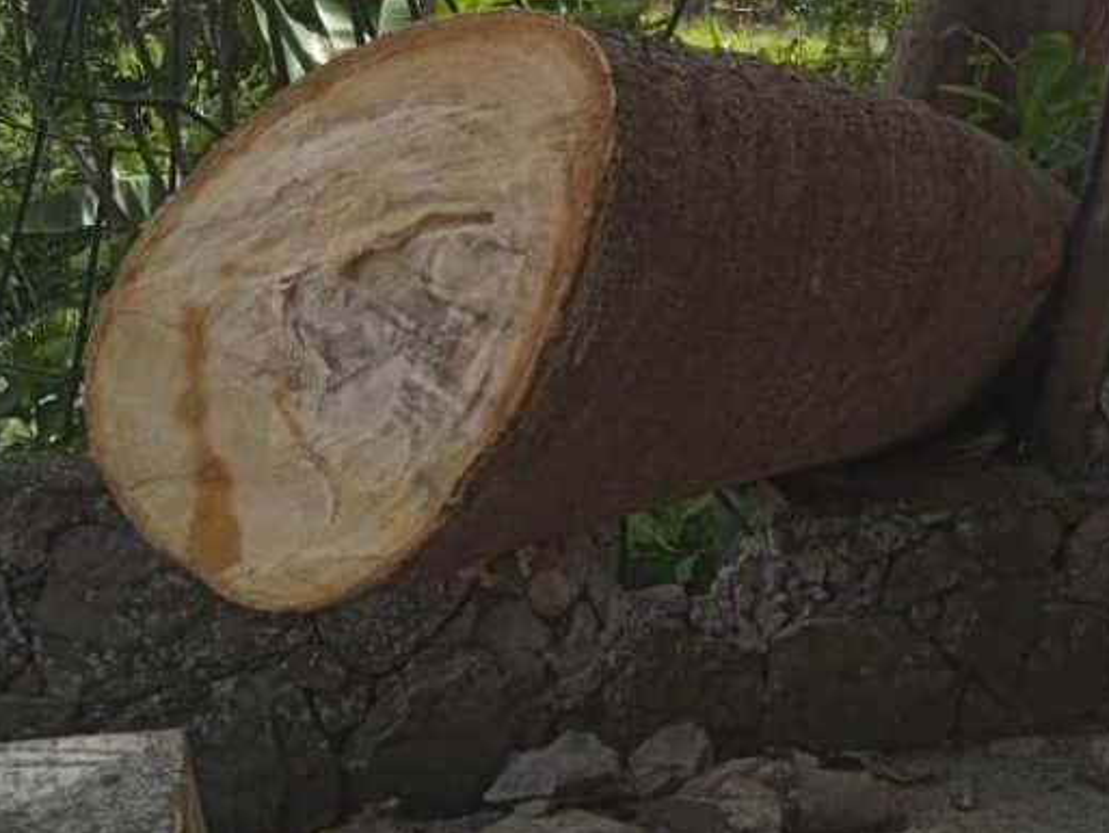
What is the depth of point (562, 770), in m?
2.477
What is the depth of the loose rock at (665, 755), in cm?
254.1
